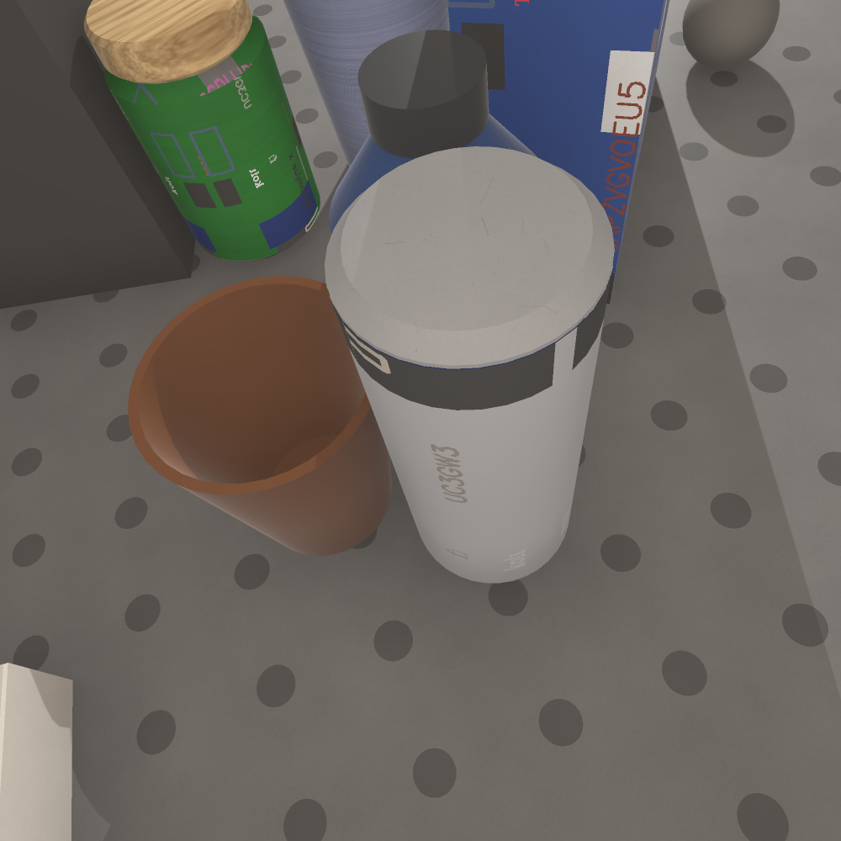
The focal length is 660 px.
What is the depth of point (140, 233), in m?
0.285
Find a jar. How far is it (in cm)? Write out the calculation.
Pixel: (210, 119)
Edges: (141, 145), (282, 86)
Apparent size = sqrt((282 - 141)^2 + (145 - 86)^2) = 153 px
Real size ≈ 6.0 cm
Depth = focal length * real size / apparent size = 660 * 6.0 / 153 = 25.9 cm
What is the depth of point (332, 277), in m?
0.120
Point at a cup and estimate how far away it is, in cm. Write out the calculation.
Pixel: (265, 415)
Edges: (205, 296), (300, 553)
Apparent size = sqrt((300 - 205)^2 + (553 - 296)^2) = 274 px
Real size ≈ 8.9 cm
Depth = focal length * real size / apparent size = 660 * 8.9 / 274 = 21.4 cm
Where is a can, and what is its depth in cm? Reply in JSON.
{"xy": [477, 344], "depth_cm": 10.7}
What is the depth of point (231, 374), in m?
0.214
